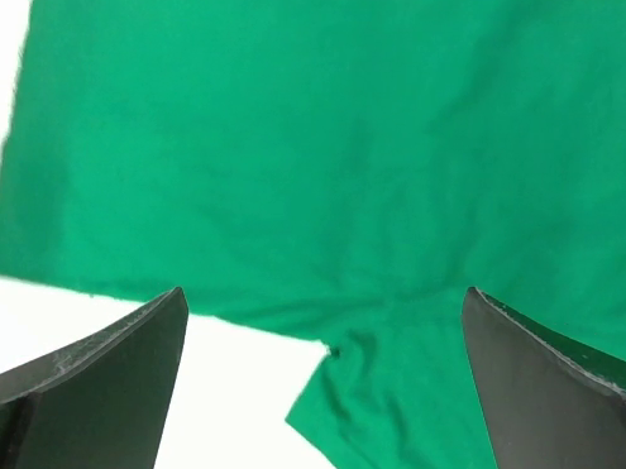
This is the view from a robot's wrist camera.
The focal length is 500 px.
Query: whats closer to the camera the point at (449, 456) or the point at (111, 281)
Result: the point at (449, 456)
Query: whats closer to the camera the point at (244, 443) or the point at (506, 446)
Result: the point at (506, 446)
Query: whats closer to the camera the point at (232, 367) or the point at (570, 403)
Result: the point at (570, 403)
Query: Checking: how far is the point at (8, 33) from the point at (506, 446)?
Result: approximately 58.2 centimetres
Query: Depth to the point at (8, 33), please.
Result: approximately 50.2 centimetres
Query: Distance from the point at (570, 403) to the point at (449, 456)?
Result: approximately 23.9 centimetres
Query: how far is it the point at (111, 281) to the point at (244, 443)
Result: approximately 17.2 centimetres
